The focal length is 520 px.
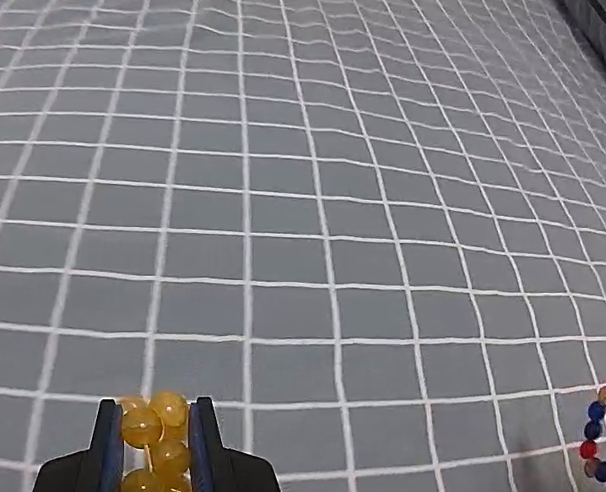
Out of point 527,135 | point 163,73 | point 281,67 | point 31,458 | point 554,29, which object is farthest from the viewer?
point 554,29

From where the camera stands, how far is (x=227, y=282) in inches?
11.28

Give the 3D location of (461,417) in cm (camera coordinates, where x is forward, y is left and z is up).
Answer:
(27.1, -9.3, -9.0)

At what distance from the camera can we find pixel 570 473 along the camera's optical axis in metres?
0.266

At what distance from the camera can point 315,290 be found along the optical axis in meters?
0.299

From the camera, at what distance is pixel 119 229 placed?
29.1cm

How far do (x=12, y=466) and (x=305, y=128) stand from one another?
314mm

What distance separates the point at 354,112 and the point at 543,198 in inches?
7.39

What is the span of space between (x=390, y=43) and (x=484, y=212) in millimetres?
255

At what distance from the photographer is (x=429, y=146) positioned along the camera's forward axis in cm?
43.6

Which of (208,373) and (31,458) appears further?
(208,373)

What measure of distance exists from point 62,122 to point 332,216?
0.668ft

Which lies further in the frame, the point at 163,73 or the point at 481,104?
the point at 481,104

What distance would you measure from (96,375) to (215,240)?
11.0cm

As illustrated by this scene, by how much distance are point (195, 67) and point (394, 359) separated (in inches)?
11.61

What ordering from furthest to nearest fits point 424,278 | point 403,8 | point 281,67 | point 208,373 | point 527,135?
point 403,8, point 527,135, point 281,67, point 424,278, point 208,373

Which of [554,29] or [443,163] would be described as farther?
[554,29]

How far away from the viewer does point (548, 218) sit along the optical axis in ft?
1.381

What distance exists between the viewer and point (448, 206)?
0.386 meters

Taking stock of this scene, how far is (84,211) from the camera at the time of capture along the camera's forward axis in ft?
0.962

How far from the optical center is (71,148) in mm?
326

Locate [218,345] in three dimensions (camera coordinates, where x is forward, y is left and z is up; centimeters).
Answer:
(25.9, 4.3, -5.1)

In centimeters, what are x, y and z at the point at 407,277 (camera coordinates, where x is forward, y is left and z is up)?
(32.5, -6.7, -1.8)
